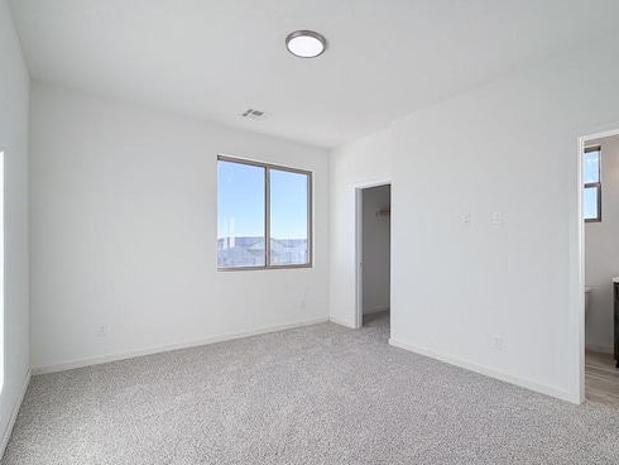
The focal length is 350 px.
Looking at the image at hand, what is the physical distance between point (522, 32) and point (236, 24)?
1.99 metres

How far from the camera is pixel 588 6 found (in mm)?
2138

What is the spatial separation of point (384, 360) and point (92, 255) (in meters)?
3.17

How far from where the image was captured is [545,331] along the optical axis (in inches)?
108

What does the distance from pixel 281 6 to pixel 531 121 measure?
7.19ft

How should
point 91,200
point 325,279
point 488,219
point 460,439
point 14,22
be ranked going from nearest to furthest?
point 460,439, point 14,22, point 488,219, point 91,200, point 325,279

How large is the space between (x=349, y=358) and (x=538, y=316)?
6.11 feet

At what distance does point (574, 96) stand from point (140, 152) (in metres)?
4.14

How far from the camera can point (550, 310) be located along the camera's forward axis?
2.72m

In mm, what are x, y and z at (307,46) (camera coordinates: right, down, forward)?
(-2, -1373, 2668)

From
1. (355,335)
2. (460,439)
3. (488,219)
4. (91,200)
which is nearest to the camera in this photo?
(460,439)

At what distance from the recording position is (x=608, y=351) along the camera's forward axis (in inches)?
142

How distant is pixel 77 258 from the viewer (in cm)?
369

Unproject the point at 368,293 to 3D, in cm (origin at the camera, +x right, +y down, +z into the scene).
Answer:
(107, 110, 625)

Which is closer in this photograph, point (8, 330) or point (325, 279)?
point (8, 330)

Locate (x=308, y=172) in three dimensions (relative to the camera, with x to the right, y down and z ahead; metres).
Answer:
(0.01, -0.91, 5.44)

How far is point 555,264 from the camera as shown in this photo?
8.84 ft

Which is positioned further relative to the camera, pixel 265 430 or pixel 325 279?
pixel 325 279

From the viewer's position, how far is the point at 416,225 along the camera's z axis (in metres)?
3.91

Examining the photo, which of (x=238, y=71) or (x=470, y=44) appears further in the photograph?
(x=238, y=71)

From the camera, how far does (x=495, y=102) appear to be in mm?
3154

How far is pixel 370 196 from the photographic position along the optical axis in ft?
21.0

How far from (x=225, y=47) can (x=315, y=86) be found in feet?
3.02
